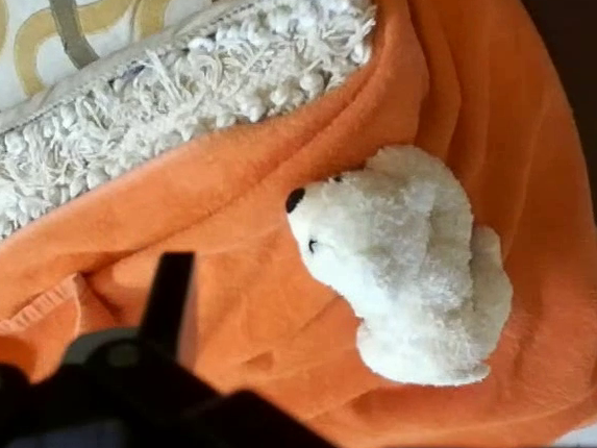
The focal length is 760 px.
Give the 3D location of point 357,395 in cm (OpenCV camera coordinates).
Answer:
(4.3, 12.7, 57.4)

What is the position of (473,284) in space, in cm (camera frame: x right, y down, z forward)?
(10.2, 3.6, 45.9)

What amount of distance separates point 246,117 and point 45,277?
7.65 inches

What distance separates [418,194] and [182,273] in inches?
11.07

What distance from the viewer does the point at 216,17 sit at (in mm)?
430

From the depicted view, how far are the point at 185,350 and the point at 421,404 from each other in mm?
487

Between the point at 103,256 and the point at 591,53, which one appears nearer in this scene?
the point at 103,256

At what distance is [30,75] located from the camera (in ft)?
1.889

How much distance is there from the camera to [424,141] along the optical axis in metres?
0.456

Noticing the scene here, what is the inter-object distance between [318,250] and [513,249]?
0.203 meters

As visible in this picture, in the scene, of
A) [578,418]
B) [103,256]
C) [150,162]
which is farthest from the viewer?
[578,418]

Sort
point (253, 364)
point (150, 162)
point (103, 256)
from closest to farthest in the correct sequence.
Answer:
point (150, 162)
point (103, 256)
point (253, 364)

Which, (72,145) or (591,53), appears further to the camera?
(591,53)

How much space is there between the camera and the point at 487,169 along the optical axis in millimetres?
513

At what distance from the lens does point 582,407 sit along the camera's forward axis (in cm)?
63.2

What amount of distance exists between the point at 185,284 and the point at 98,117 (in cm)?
34.0

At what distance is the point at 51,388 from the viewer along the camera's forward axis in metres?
0.114

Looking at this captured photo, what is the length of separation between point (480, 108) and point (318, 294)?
0.514 feet

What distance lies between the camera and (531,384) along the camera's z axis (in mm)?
604

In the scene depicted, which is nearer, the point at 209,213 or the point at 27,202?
the point at 209,213

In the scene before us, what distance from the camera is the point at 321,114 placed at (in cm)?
41.2

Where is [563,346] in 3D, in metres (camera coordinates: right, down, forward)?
(0.197, 0.091, 0.590)

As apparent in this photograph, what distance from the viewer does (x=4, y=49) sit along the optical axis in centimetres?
58.2
